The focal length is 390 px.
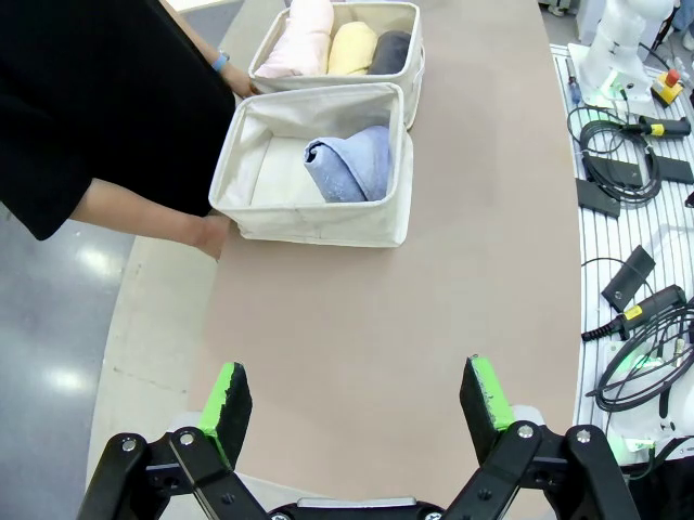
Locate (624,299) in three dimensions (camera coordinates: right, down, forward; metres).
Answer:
(0.546, 0.069, 0.634)

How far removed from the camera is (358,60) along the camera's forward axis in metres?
0.660

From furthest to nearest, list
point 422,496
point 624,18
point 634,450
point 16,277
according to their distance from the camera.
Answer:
1. point 16,277
2. point 624,18
3. point 634,450
4. point 422,496

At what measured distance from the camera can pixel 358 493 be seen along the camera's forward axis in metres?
0.499

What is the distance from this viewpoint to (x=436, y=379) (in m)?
0.536

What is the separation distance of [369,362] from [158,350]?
134.1cm

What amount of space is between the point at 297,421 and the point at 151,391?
4.193ft

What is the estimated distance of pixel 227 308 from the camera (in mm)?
623

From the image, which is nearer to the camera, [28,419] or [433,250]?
[433,250]

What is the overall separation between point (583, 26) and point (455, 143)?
196.0 cm

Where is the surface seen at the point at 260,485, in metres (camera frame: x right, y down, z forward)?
(-0.318, 0.832, 1.291)

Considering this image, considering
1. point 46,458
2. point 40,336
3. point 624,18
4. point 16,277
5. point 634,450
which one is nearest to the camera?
point 634,450

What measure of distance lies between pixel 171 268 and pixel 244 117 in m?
1.253

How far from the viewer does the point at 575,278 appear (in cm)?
54.3

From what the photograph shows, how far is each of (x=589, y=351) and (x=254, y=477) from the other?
0.625 m

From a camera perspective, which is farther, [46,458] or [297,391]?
[46,458]

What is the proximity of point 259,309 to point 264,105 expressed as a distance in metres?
0.341

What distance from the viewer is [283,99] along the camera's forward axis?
0.608 metres

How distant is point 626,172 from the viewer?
716 millimetres

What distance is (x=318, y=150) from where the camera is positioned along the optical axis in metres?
0.458

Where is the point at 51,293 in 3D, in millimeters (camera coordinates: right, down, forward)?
(-1696, 167, 1818)

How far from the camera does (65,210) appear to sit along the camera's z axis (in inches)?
20.64
